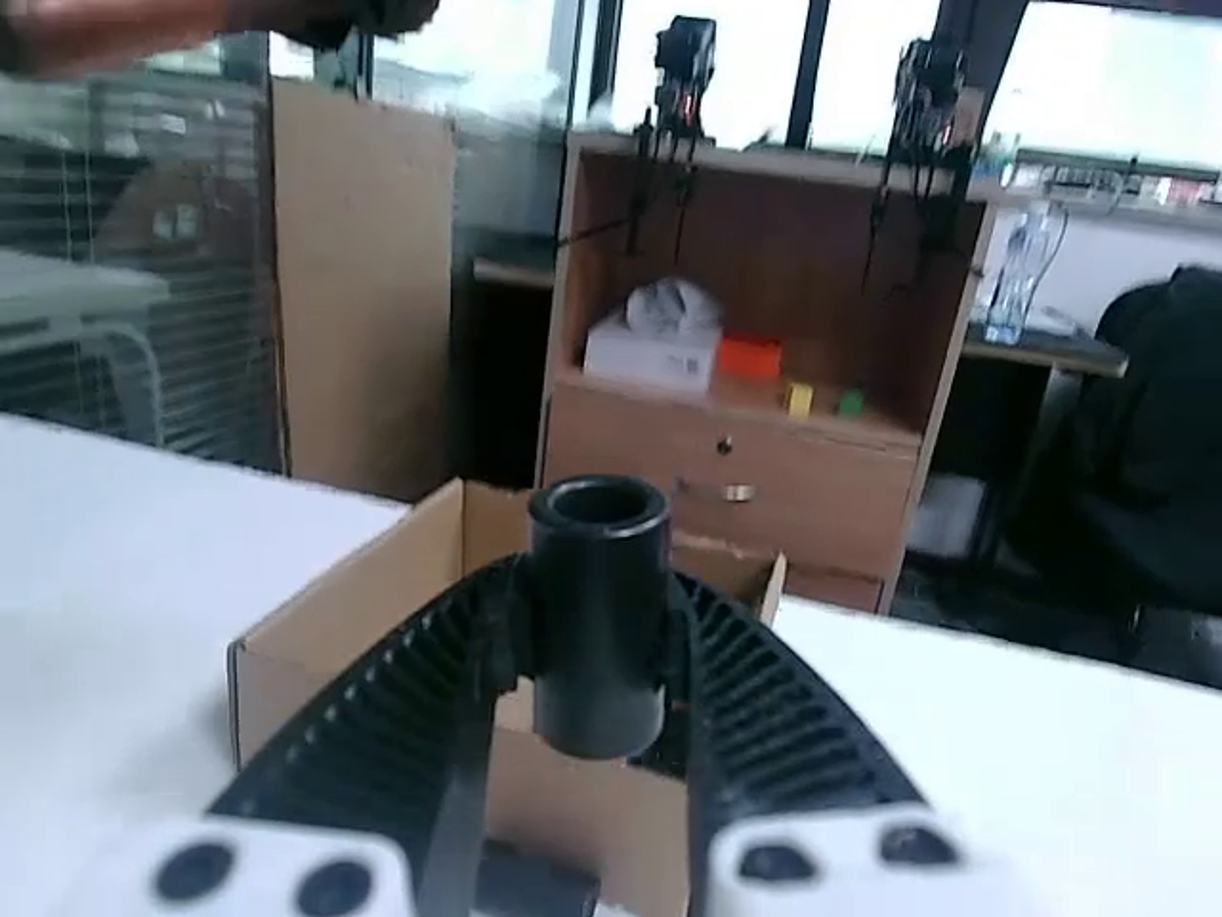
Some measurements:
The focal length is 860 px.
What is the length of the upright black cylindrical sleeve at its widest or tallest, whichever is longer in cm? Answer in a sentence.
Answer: The true length of the upright black cylindrical sleeve, not its pixel size, is 4.5 centimeters.
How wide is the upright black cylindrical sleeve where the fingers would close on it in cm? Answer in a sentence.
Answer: The real width of the upright black cylindrical sleeve is roughly 2.0 centimeters.
